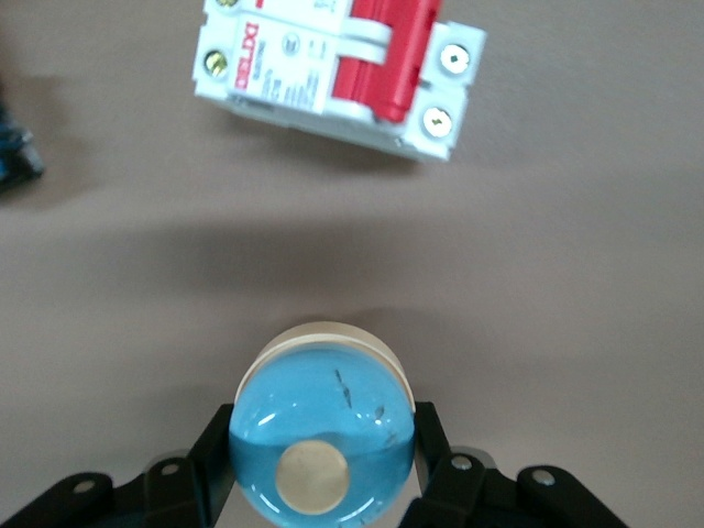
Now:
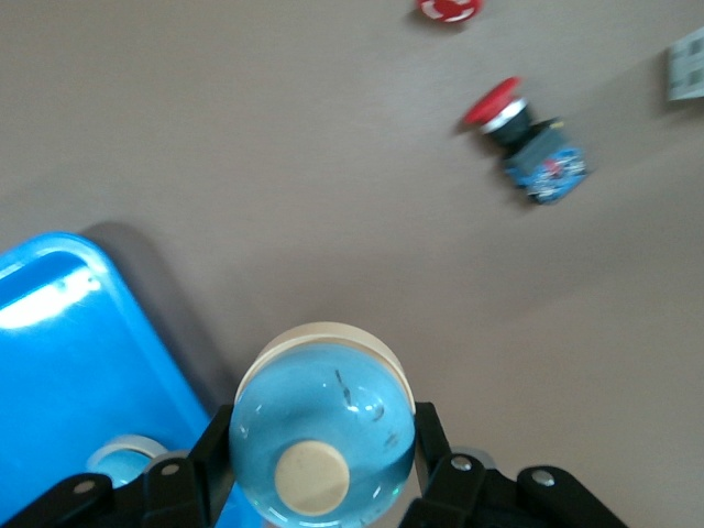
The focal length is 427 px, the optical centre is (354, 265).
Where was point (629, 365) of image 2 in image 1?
hidden
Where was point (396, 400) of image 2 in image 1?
moved
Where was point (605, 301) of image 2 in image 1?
[85, 400]
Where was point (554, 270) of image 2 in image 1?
[4, 324]
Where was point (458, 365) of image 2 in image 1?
out of view
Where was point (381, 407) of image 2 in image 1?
moved
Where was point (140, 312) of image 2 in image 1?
out of view
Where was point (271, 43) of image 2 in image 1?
out of view
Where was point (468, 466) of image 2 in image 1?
on the gripper
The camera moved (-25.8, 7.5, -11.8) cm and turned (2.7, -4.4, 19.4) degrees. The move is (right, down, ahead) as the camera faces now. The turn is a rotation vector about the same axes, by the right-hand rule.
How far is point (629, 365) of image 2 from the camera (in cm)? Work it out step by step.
In image 1: hidden, so can't triangulate
Depth by eye ≈ 31.4 cm
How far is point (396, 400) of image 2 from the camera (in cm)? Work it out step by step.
In image 1: it moved, so can't triangulate
Depth by eye ≈ 12.5 cm
